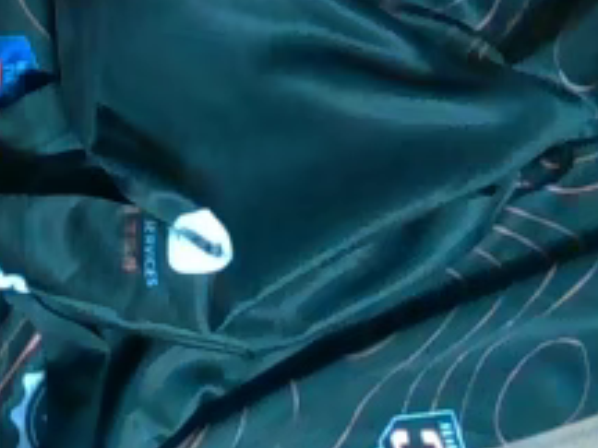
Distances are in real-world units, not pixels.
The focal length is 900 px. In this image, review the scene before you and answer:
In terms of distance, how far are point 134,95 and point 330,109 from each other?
0.219 ft

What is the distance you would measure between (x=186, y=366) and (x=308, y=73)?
10.8cm

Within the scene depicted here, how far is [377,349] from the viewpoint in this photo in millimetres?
330

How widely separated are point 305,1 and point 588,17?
10.8 cm

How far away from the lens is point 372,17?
0.32 m

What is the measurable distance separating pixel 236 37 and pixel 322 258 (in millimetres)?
80

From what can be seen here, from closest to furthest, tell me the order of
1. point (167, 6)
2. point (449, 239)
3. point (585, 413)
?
1. point (167, 6)
2. point (449, 239)
3. point (585, 413)

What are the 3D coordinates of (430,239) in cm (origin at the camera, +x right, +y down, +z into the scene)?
(4.4, 0.6, 32.6)

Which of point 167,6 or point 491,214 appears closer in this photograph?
point 167,6

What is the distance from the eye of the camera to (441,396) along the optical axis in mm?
340

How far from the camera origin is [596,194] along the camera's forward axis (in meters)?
0.35

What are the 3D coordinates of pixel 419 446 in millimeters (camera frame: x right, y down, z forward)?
(43, 83, 341)

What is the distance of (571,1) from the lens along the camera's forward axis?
1.156ft

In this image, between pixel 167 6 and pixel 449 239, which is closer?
pixel 167 6

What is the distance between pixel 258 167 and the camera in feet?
1.02

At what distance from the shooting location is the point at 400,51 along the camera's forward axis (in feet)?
1.06

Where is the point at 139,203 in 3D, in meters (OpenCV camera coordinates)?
(-0.049, -0.006, 0.273)

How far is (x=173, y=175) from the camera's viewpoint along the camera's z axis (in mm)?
300

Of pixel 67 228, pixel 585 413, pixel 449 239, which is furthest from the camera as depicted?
pixel 585 413

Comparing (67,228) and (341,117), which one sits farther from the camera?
(341,117)

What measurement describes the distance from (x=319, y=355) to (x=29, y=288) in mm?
109

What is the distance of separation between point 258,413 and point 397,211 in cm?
8.5

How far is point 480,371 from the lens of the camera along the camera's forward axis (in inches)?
13.50
